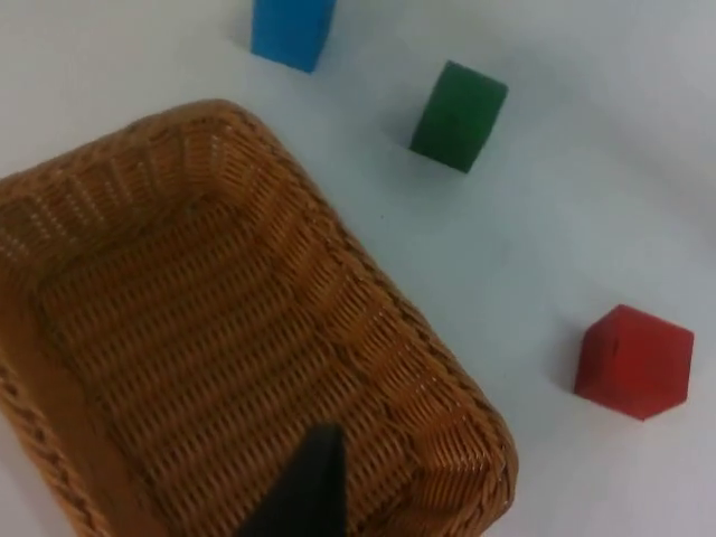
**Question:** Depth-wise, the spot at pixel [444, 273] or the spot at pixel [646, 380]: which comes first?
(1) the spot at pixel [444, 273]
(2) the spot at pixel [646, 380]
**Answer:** 2

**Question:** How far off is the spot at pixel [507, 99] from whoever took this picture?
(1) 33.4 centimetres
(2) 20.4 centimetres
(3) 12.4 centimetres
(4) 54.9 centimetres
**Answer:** 4

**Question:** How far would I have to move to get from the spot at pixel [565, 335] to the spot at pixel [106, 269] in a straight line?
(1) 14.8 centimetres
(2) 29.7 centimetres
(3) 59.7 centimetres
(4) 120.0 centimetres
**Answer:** 2

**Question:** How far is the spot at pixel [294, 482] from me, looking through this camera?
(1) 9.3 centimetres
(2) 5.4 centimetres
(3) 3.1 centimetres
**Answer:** 1

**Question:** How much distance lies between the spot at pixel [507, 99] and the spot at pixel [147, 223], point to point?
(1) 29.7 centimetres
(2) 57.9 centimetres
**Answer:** 1

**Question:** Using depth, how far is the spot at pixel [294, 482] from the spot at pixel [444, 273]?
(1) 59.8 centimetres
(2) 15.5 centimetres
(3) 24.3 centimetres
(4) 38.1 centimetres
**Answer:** 4

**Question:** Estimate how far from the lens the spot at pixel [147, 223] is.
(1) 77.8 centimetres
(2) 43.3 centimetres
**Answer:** 2

